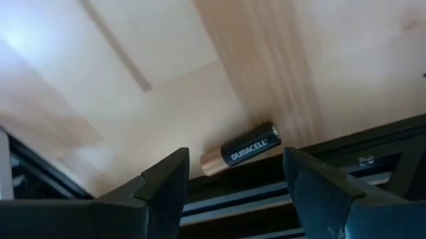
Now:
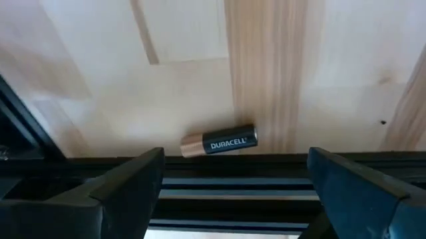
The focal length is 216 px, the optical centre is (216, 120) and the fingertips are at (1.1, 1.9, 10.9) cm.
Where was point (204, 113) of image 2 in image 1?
[214, 122]
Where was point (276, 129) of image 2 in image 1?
[298, 120]
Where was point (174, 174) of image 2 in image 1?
[199, 197]
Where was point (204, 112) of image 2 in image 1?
[213, 121]
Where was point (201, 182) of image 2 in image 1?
[227, 199]
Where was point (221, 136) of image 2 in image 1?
[239, 144]
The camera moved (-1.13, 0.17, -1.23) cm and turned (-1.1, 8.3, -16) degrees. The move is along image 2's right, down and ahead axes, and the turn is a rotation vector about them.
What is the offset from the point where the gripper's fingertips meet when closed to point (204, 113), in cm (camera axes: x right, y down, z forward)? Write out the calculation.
Match in image 1: (214, 122)
Lens distortion: small
Corrected for the turn = (214, 122) rotated by (1.1, -8.3, 16) degrees = (183, 113)
Parallax in x = 183 − 204 = -21 px
Pixels from centre = 183 − 216 = -33 px
Depth = (focal length × move right − pixels from centre × move ahead) / parallax = (216 × (-1.13) − (-33) × (-1.23)) / (-21) = (-244.08 − 40.59) / (-21) = -284.67 / (-21) = 13.6 cm
Right of the camera = (x − centre x) × depth / focal length = (204 − 216) × 13.6 / 216 = -0.8 cm
Down from the camera = (y − centre y) × depth / focal length = (113 − 120) × 13.6 / 216 = -0.4 cm
From the fingertips = (right, down, depth) − fingertips = (-0.8, -0.4, 13.6) − (1.1, 1.9, 10.9) = (-1.9, -2.3, 2.7) cm
Between the fingers? no
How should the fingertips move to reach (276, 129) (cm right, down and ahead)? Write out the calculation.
Match in image 1: (298, 120)
Lens distortion: small
Corrected for the turn = (298, 120) rotated by (1.1, -8.3, 16) degrees = (262, 133)
Parallax in x = 262 − 276 = -14 px
Pixels from centre = 262 − 216 = 46 px
Depth = (focal length × move right − pixels from centre × move ahead) / parallax = (216 × (-1.13) − 46 × (-1.23)) / (-14) = (-244.08 − (-56.58)) / (-14) = -187.5 / (-14) = 13.4 cm
Right of the camera = (x − centre x) × depth / focal length = (276 − 216) × 13.4 / 216 = 3.7 cm
Down from the camera = (y − centre y) × depth / focal length = (129 − 120) × 13.4 / 216 = 0.6 cm
From the fingertips = (right, down, depth) − fingertips = (3.7, 0.6, 13.4) − (1.1, 1.9, 10.9) = (2.6, -1.3, 2.5) cm
Between the fingers? no
